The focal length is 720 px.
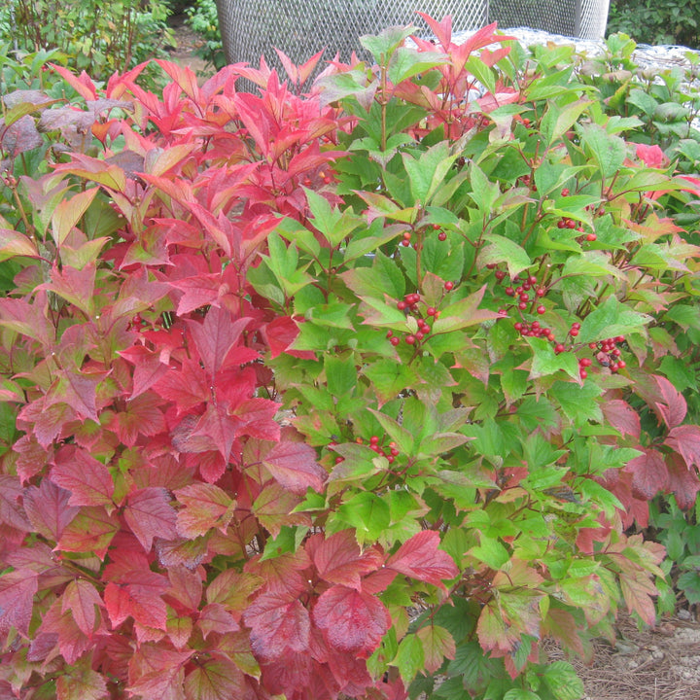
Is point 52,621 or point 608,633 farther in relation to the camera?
point 608,633

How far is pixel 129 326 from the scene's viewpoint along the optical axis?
1173mm

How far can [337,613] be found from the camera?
103 cm

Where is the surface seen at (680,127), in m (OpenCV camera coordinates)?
(0.97, -0.66, 2.11)

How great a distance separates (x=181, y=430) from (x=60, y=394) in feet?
0.58

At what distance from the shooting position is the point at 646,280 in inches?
66.1

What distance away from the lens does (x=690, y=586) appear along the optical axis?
2262 mm

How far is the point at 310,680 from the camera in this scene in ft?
3.84

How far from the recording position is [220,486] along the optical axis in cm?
118

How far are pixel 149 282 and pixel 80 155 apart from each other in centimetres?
24

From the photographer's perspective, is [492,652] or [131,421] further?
[492,652]

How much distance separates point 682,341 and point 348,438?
1.07 meters

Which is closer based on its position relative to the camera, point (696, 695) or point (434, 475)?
point (434, 475)

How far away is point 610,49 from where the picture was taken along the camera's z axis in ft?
7.77

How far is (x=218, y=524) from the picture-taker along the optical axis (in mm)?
1035

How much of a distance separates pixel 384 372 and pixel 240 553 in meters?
0.39

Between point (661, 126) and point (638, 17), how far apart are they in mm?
8341

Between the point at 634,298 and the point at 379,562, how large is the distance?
30.6 inches

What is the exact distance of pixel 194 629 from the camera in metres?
1.09

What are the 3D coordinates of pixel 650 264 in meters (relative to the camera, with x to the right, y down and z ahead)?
(0.58, -0.17, 1.39)

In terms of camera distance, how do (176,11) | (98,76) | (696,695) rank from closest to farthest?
1. (696,695)
2. (98,76)
3. (176,11)

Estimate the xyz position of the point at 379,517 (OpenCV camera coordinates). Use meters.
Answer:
(0.05, 0.26, 1.09)

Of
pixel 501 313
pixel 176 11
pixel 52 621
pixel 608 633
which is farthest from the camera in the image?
pixel 176 11
